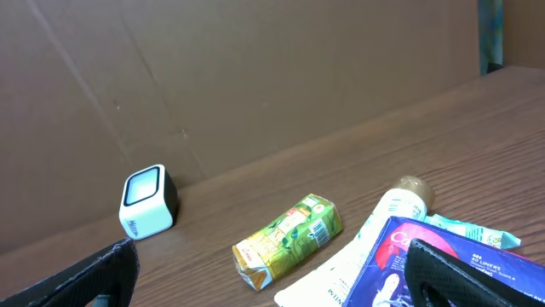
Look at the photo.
fingertips to the green packet at pixel (x=495, y=238) along approach axis (inches): 4.5
lateral move to align with the green packet at pixel (x=495, y=238) (inches): 7.7 right
